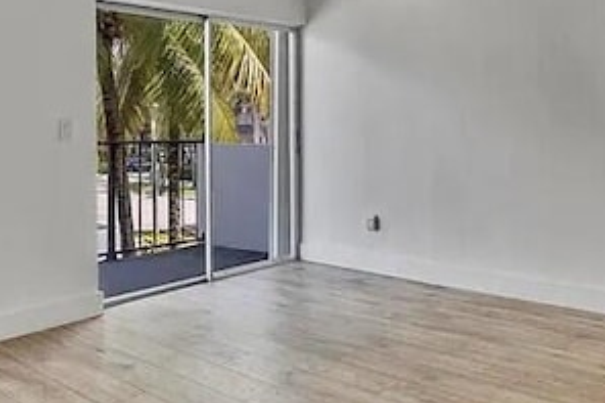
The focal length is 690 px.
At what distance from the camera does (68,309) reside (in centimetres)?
452

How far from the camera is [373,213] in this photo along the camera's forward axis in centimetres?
542

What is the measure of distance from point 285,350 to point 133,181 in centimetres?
261

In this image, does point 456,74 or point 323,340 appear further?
point 456,74

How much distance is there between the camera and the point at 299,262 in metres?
5.90

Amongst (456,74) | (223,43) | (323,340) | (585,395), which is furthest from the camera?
(223,43)

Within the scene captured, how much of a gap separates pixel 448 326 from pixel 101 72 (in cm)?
309

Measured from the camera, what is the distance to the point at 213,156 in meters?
5.80

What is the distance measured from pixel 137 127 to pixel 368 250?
2063mm

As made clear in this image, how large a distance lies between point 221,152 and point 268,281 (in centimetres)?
151

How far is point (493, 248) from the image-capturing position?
466 centimetres

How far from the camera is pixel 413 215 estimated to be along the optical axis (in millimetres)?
5135

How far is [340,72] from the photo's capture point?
5516mm

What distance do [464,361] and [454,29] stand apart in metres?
2.34

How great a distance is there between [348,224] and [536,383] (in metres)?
2.64

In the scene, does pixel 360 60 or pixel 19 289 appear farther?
pixel 360 60

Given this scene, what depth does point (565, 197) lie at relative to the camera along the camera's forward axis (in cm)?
422

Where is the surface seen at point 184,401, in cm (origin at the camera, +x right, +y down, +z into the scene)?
(-48, 84, 322)

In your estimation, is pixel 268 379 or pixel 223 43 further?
pixel 223 43

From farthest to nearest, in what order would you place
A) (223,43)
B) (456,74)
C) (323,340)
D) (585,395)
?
(223,43) > (456,74) > (323,340) > (585,395)

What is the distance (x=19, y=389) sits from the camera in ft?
11.4

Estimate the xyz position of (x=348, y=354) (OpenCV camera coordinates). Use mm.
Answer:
(252, 772, 3673)

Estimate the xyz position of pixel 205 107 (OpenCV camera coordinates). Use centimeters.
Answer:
(-69, -70, 518)
